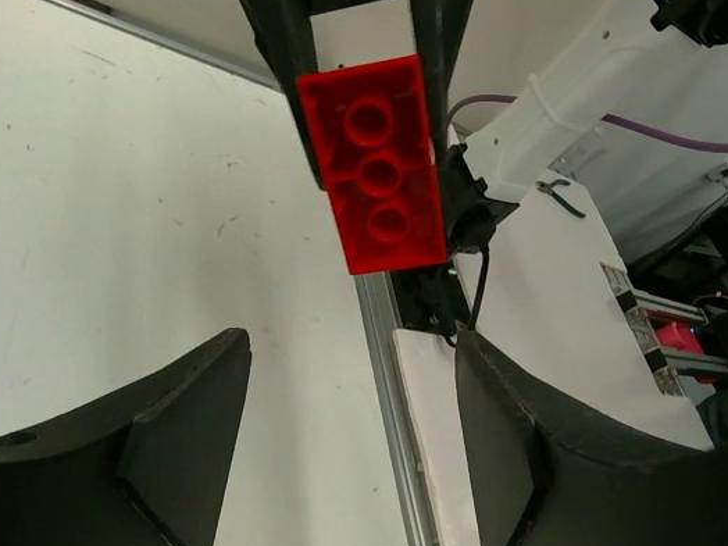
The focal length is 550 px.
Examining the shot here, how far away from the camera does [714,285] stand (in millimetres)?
2147

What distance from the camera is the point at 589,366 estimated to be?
0.738 meters

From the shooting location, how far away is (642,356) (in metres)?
0.843

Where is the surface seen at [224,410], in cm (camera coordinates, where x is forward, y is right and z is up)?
(12.6, -3.2, -3.2)

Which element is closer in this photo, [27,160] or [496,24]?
[27,160]

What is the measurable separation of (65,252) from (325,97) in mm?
333

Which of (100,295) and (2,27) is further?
(2,27)

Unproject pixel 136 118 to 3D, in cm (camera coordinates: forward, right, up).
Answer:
(51.1, -21.2, 14.4)

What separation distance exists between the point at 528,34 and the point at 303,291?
520mm

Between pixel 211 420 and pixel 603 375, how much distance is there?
0.732m

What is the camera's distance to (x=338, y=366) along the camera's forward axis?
1.605 ft

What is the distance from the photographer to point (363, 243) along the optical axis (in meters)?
0.166

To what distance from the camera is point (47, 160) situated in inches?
17.05

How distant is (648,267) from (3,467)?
113.70 inches

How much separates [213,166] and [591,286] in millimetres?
624

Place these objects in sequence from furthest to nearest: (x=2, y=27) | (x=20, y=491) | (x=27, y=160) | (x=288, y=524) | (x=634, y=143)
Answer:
(x=634, y=143)
(x=2, y=27)
(x=27, y=160)
(x=288, y=524)
(x=20, y=491)

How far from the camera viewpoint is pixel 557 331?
2.416 feet

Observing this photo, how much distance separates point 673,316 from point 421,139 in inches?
37.74

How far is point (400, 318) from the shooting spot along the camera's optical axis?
56.6 centimetres

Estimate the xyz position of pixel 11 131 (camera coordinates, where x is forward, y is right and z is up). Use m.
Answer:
(0.429, -0.277, 0.111)

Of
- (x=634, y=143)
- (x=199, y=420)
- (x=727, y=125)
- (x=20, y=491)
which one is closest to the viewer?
(x=20, y=491)

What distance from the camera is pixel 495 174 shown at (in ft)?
1.623
